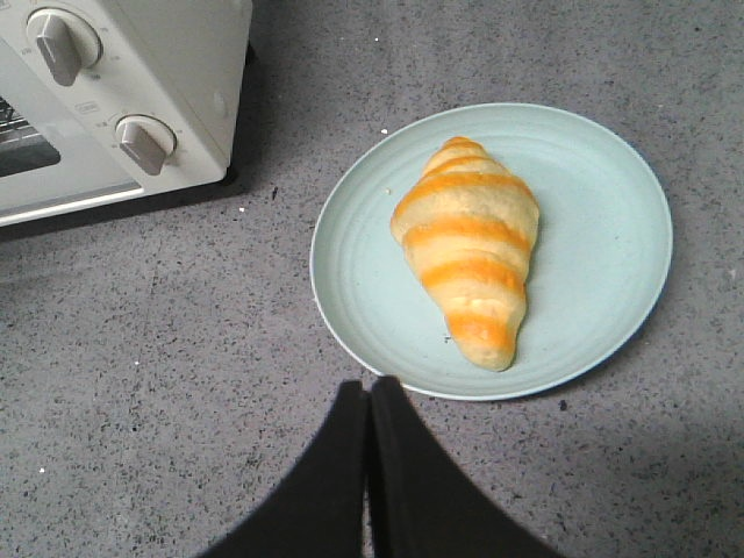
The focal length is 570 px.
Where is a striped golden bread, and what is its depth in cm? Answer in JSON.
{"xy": [463, 226], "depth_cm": 30.4}
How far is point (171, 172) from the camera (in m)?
0.39
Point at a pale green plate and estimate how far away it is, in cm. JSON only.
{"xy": [602, 252], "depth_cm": 32.1}
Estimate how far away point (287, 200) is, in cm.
41.5
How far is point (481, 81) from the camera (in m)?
0.43
